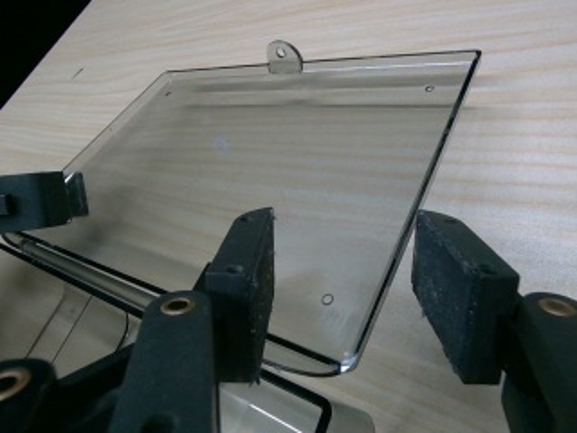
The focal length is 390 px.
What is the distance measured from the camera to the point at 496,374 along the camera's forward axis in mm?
73

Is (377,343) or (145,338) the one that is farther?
(377,343)

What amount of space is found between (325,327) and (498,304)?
2.99 inches

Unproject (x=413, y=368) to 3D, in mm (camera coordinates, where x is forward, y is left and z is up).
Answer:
(117, -38, -46)

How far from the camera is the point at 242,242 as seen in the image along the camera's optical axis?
0.280 ft

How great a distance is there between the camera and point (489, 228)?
12.6 cm

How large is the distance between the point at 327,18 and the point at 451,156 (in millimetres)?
131

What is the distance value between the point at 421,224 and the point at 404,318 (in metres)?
0.045

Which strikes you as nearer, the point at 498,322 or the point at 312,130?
the point at 498,322

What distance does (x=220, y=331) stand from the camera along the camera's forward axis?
7.4 centimetres

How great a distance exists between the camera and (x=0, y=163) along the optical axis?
1.153 feet

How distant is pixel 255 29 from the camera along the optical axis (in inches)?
10.32

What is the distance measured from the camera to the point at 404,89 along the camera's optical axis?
0.174 metres

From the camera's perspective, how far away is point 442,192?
0.141 metres

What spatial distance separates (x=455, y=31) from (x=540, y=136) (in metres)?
0.073

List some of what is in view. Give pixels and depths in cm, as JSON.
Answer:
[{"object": "lid", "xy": [291, 181], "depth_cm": 17.9}]

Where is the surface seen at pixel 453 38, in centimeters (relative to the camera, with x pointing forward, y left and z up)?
(17.5, -7.6, 8.2)
